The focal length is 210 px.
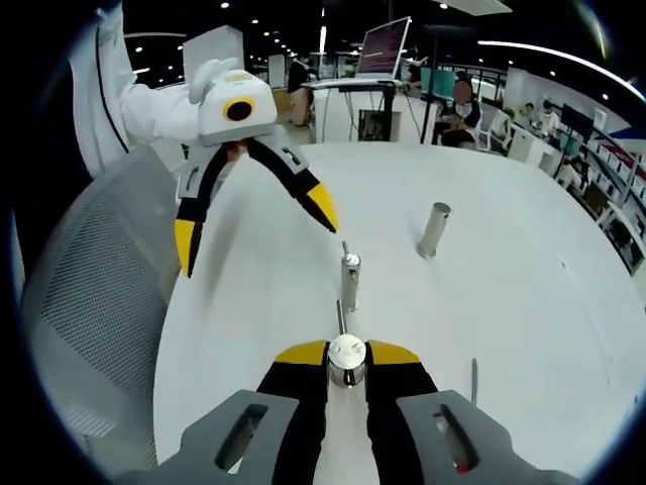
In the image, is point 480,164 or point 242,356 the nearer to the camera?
point 242,356

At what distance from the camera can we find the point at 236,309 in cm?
18.6

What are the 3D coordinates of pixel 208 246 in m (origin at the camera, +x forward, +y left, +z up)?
(0.249, 0.169, 0.002)

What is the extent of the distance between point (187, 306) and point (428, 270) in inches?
10.47

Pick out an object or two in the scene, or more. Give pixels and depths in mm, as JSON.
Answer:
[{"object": "held pin", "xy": [346, 359], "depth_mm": 100}]

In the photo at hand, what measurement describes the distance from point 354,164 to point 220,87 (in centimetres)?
32.2

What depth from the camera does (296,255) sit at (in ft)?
0.78

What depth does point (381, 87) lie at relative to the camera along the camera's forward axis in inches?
20.42

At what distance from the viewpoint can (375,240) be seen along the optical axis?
0.823 ft

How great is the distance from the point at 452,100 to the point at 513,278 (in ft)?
5.78

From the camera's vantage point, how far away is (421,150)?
0.49m

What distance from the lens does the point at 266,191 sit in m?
0.34

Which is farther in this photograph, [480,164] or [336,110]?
[336,110]

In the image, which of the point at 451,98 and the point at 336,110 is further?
the point at 336,110

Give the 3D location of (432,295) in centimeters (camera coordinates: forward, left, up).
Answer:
(19.5, -9.6, -4.8)

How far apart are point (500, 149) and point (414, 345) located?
3.57 m

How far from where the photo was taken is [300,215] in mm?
287

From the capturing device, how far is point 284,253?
23.9 centimetres
